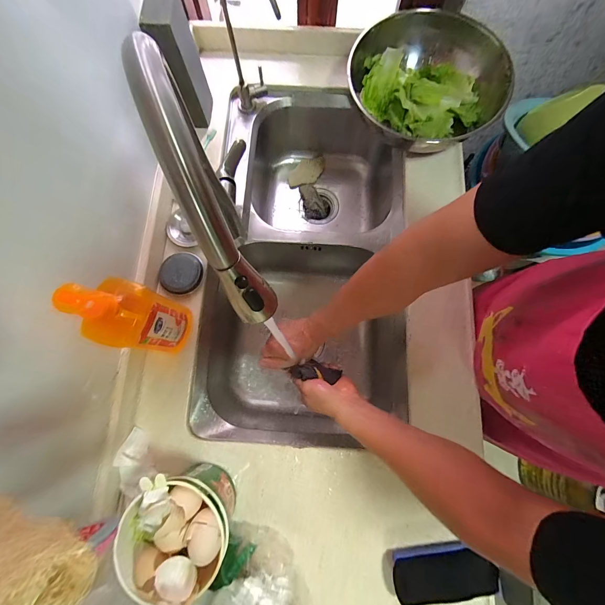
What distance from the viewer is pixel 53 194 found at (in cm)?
54.6

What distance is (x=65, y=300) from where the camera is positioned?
303 mm

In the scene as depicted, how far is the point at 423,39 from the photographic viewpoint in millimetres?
615

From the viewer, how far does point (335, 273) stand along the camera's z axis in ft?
2.484

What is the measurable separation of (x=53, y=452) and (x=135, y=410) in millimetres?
141

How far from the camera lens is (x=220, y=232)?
24.0cm

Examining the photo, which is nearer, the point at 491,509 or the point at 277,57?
the point at 491,509

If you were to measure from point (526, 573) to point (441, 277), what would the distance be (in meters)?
0.305

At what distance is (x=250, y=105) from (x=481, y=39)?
49.1 centimetres

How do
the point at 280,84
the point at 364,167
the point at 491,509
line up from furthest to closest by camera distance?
1. the point at 364,167
2. the point at 280,84
3. the point at 491,509

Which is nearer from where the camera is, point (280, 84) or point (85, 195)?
point (85, 195)

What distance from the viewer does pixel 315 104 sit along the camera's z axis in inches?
27.32

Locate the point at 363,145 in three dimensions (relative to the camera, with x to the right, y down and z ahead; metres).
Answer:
(0.164, -0.422, 0.787)

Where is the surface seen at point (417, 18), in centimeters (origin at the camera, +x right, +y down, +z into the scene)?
(23.2, -57.6, 59.3)

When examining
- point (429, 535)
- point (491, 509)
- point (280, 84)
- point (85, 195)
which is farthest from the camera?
point (280, 84)

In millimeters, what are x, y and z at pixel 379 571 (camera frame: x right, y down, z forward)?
(121, 421, 459)

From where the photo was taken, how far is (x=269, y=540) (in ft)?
1.494

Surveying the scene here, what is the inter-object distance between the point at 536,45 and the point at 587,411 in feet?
2.932

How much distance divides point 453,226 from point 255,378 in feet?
1.855

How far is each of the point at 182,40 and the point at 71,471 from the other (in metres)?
0.679

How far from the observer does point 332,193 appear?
83.8 centimetres

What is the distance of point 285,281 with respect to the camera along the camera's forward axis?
76.7cm

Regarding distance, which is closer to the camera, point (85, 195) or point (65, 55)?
point (85, 195)
